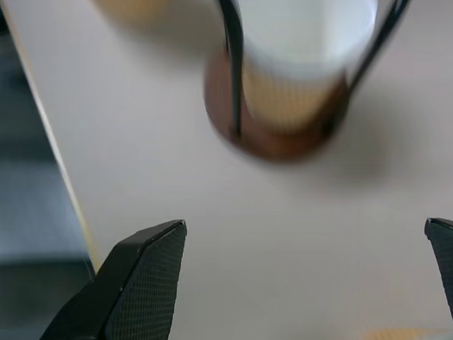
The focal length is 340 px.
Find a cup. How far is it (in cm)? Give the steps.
Pixel: (131, 4)
Edges: (99, 5), (164, 5)
Span in the image = 164 - 99 = 65 px
Physical span ~ 4.6 cm
Depth = focal length * physical span / span in the image = 340 * 4.6 / 65 = 24.1 cm
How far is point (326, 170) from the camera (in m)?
0.244
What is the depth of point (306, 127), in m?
0.244
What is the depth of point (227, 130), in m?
0.240
